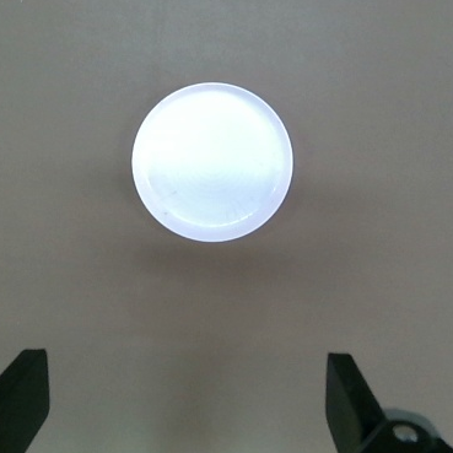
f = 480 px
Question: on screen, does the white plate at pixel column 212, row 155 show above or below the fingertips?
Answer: above

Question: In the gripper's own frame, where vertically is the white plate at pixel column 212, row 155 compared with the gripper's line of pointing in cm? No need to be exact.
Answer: up by 6cm

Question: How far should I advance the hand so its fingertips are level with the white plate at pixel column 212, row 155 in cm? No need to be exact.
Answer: 41cm

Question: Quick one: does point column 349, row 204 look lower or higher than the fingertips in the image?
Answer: higher

